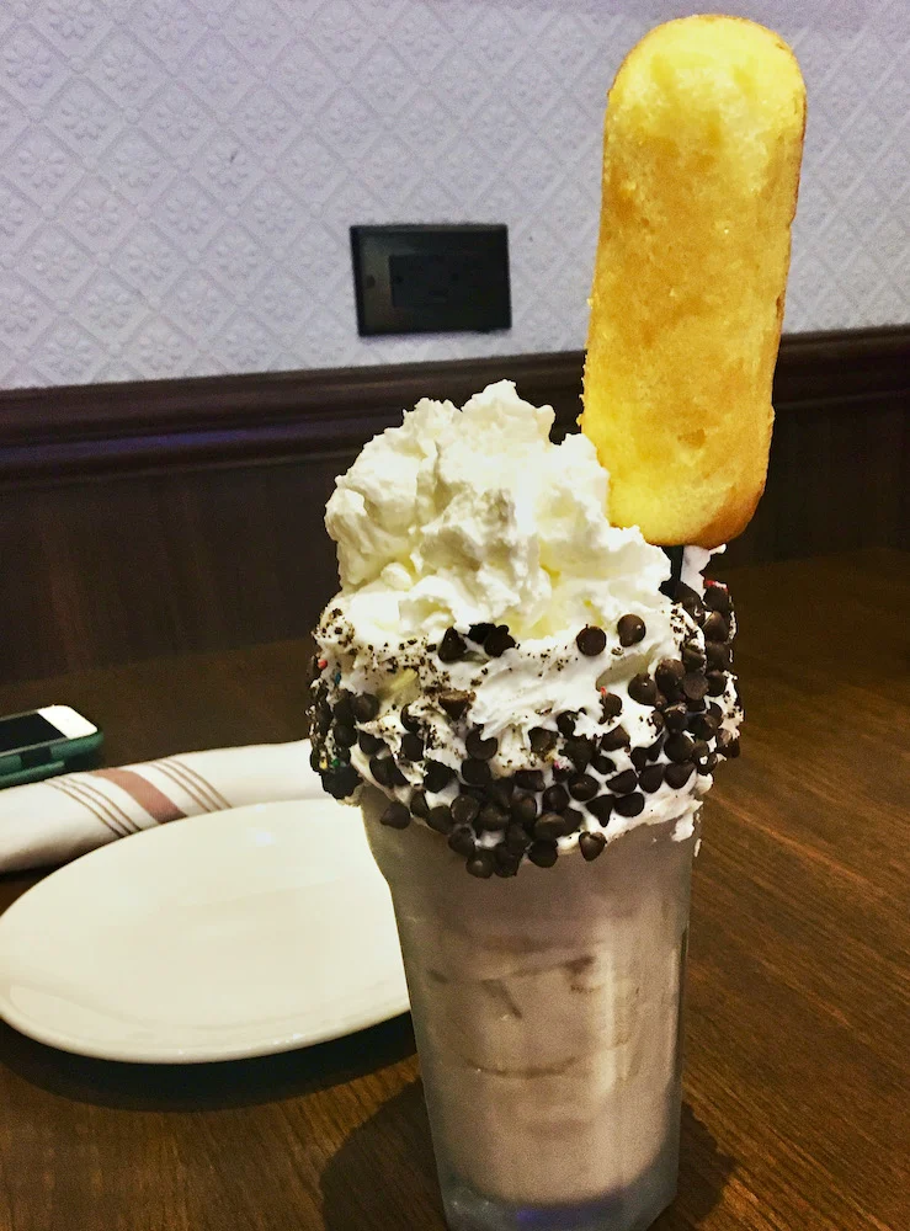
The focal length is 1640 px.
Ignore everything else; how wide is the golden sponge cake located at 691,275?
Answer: 4.1 cm
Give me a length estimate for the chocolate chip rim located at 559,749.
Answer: 8.7 cm
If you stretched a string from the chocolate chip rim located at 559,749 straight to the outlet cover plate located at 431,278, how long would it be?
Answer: 78.6 cm
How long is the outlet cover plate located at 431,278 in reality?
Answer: 10.3 cm
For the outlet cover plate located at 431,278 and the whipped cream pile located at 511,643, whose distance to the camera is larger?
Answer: The outlet cover plate
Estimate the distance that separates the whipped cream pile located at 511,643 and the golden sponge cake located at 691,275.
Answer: 8.9 cm
